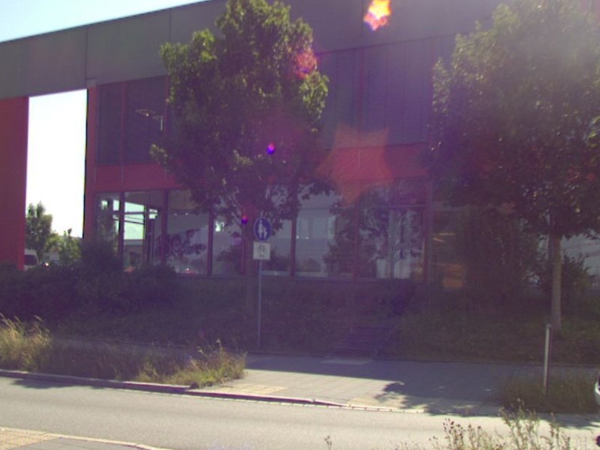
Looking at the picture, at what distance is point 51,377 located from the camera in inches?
478

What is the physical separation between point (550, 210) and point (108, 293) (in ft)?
41.1

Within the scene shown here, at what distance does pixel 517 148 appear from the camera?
16415mm

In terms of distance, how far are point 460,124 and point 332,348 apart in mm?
5700

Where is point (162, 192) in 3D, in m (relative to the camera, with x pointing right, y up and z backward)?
(-5.56, 1.28, -29.64)

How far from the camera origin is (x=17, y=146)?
33.4m

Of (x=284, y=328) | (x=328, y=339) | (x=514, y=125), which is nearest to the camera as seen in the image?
(x=514, y=125)

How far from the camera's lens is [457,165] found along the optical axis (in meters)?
17.5

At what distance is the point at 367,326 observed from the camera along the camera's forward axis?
61.9 feet

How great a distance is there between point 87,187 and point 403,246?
14.2m

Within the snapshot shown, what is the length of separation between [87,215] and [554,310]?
1925cm

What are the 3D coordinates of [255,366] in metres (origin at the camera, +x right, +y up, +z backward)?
(-0.92, -2.82, -15.06)

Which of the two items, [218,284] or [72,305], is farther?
[218,284]

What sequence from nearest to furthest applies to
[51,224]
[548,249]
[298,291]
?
[548,249] → [298,291] → [51,224]

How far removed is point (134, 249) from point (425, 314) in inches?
789

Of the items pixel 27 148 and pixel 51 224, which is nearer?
pixel 27 148

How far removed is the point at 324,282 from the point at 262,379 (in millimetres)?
13681

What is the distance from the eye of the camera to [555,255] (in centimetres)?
2165

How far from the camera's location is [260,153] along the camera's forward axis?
2289 centimetres

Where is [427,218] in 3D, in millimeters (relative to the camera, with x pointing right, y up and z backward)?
(5079, 200, -31123)

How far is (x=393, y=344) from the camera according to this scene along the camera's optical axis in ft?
57.1

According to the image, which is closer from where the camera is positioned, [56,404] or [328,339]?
[56,404]

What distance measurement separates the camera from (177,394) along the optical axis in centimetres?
1122
